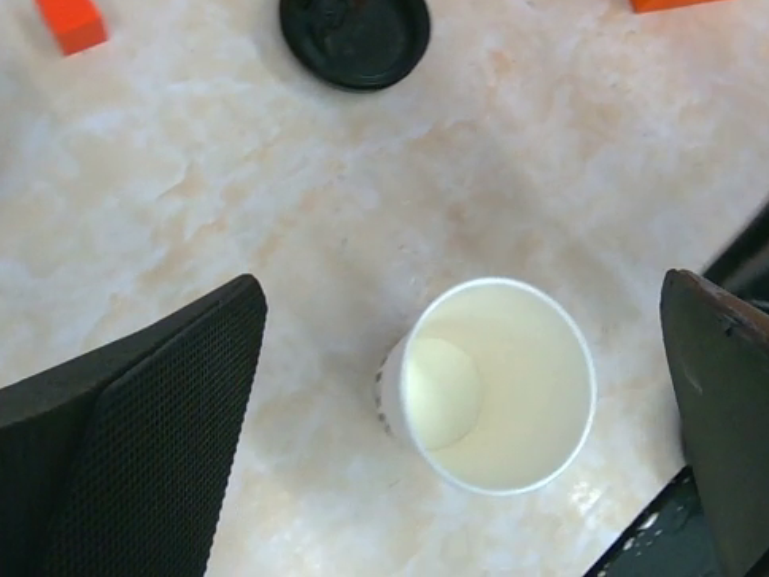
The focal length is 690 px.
Is the round black lid at x=355, y=19 positioned to the left or right of the gripper in this frame?
Answer:
Left
Which direction, left or right, aligns the end effector with the cup at x=486, y=377?
Answer:
Right
remaining end effector advance to the round black lid at x=355, y=19 (centimeters)?
Answer:
27 centimeters
